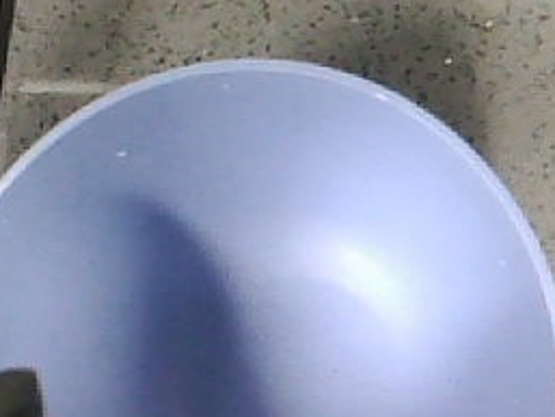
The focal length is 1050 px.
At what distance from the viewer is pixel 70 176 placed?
0.271 meters

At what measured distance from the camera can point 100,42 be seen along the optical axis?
1.131 feet

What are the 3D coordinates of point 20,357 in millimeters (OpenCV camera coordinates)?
(-67, 39, 283)

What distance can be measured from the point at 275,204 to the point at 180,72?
0.198 feet

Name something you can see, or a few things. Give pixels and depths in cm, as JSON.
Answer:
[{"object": "light blue bowl", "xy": [249, 368], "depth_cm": 30.4}]

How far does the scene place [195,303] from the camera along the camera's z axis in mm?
307

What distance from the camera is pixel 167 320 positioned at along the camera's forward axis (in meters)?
0.307

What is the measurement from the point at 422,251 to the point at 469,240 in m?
0.025

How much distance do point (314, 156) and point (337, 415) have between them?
0.237ft

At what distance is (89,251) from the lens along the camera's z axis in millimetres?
295

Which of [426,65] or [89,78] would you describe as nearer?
[426,65]

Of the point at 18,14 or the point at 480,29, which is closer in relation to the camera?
the point at 480,29

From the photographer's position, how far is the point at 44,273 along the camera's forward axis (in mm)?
284

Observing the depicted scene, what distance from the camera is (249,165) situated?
11.53 inches

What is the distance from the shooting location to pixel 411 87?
0.318 meters

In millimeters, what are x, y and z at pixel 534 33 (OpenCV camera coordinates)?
(78, -53, 314)

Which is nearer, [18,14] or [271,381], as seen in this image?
[271,381]

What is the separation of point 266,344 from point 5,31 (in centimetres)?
13.8
